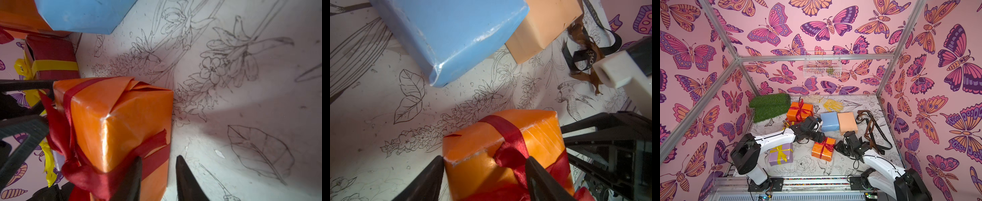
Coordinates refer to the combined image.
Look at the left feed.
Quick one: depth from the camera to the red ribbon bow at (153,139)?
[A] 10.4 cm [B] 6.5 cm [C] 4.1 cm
[A]
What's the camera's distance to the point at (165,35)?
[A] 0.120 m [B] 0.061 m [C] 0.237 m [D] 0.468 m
[A]
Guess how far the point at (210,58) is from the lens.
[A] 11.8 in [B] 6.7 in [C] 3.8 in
[C]
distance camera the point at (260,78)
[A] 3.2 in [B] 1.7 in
[A]
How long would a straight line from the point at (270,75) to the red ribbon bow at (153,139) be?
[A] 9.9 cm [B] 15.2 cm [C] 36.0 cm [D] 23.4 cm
[A]
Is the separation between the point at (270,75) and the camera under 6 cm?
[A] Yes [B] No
[B]
